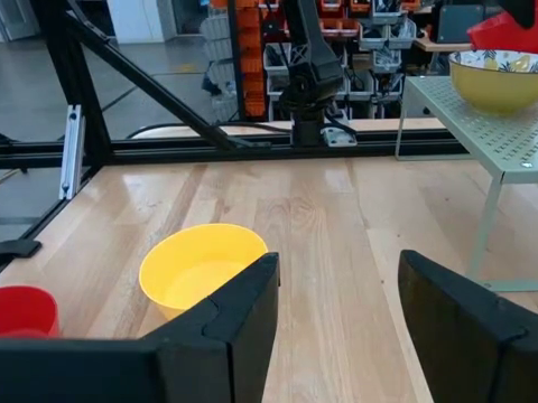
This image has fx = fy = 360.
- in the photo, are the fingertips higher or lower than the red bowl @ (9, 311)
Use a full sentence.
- The fingertips are higher in the photo.
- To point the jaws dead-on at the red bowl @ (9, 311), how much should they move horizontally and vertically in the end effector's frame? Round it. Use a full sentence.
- The alignment correction needed for the red bowl @ (9, 311) in the end effector's frame is 11 in left and 6 in down.
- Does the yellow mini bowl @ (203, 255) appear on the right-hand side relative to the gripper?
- no
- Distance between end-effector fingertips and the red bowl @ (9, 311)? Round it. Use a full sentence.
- The red bowl @ (9, 311) is located 14 in from the end effector's fingertips.
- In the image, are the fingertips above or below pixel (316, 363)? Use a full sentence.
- In the image, the fingertips are above pixel (316, 363).
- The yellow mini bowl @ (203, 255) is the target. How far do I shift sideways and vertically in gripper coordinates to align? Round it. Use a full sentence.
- The in-plane displacement from the gripper axis to the yellow mini bowl @ (203, 255) amounts to 5 in left and 5 in down.
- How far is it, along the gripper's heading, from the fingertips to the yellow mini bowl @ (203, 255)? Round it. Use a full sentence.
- In the pointing direction, the distance still to close between the jaws and the yellow mini bowl @ (203, 255) is 10 in.
